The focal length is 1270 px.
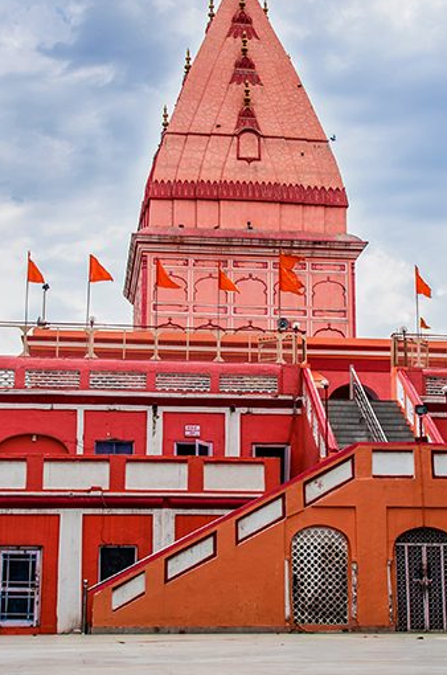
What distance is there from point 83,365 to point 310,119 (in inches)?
890

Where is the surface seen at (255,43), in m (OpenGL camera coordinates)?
(1.40, 12.73, -54.40)

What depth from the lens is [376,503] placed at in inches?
1007

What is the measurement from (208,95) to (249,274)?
8.69 meters

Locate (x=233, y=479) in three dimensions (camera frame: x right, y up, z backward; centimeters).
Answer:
(22, -315, -2830)

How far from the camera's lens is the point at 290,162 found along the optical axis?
51.4 meters

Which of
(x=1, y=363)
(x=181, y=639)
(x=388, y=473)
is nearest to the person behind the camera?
(x=181, y=639)

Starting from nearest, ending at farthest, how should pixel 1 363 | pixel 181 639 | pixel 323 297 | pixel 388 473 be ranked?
pixel 181 639
pixel 388 473
pixel 1 363
pixel 323 297

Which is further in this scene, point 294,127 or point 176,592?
point 294,127

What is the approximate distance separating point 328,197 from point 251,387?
1795 cm

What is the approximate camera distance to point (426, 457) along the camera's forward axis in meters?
25.9

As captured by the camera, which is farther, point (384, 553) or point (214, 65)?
point (214, 65)

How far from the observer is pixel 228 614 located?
81.5 feet

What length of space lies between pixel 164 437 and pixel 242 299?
14.9m

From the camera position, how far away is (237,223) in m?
49.6

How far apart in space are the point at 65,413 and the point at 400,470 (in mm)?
11002

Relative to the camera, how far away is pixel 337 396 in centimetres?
3796

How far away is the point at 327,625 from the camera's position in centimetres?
2517

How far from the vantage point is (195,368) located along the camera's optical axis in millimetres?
34355

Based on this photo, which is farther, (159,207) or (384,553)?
(159,207)

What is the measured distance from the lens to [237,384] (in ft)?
113

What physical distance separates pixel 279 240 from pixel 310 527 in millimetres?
24402

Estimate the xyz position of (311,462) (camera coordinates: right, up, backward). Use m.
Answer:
(2.19, -3.10, -31.69)
